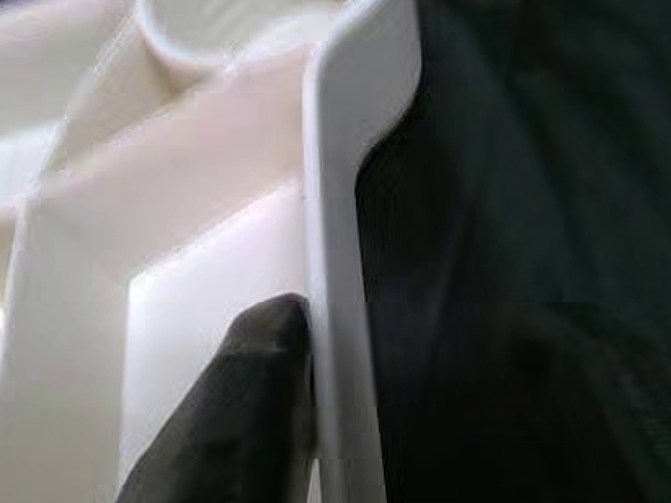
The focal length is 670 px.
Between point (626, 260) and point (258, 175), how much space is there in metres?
0.08

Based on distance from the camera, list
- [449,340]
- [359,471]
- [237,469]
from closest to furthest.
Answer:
[237,469] → [359,471] → [449,340]

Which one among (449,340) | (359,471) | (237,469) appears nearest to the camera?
(237,469)

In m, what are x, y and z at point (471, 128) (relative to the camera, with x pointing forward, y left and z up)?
(0.145, -0.029, 0.027)

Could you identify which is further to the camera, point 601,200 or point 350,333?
point 601,200

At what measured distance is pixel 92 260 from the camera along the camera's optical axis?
0.14 metres

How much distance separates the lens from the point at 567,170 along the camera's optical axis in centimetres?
13.4

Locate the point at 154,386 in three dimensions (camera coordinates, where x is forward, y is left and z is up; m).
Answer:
(0.138, 0.039, -0.029)

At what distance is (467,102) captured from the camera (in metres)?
0.15

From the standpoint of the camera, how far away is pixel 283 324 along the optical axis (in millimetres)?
83

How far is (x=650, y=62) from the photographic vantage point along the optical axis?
14.2 cm

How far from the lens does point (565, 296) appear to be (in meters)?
0.12

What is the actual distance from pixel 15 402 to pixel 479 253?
91 mm

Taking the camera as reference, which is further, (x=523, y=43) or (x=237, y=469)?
(x=523, y=43)

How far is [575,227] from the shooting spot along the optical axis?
12.7cm

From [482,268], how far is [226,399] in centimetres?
7.3

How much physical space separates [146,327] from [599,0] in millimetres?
130

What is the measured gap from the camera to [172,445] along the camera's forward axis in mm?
64

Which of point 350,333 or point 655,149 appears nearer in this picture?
point 350,333

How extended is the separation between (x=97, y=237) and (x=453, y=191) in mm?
76

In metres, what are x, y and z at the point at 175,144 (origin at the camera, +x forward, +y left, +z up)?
(0.134, 0.033, 0.021)

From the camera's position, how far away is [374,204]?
5.53 inches

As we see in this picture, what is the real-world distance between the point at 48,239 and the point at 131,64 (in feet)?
0.14
